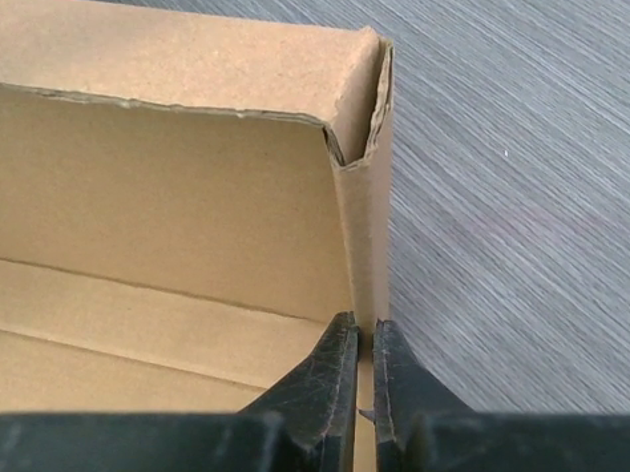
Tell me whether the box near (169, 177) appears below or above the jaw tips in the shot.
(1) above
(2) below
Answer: 1
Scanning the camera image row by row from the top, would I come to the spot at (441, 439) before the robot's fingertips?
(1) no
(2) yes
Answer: 1
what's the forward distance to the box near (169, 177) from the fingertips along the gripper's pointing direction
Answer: 1.1 inches.
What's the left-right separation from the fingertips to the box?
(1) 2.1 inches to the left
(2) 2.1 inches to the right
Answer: 1
